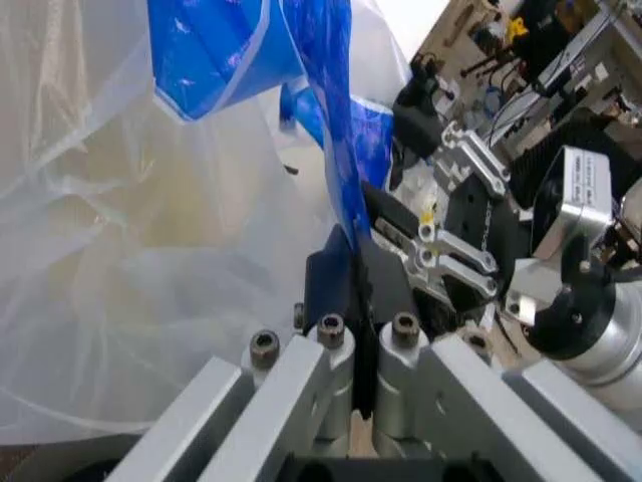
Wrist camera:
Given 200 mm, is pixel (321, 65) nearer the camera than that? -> yes
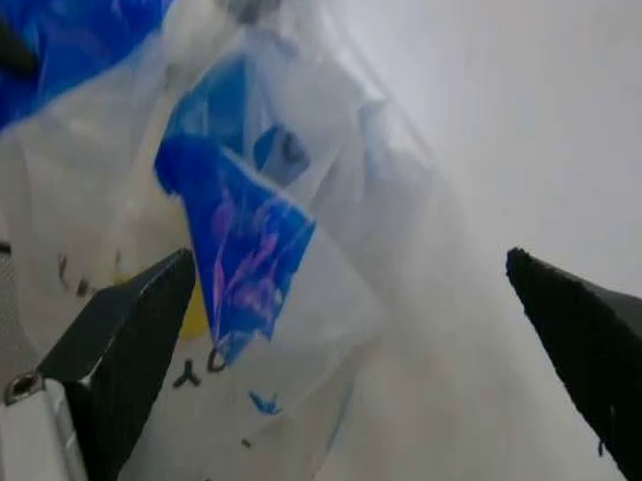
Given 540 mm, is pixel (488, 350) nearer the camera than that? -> yes
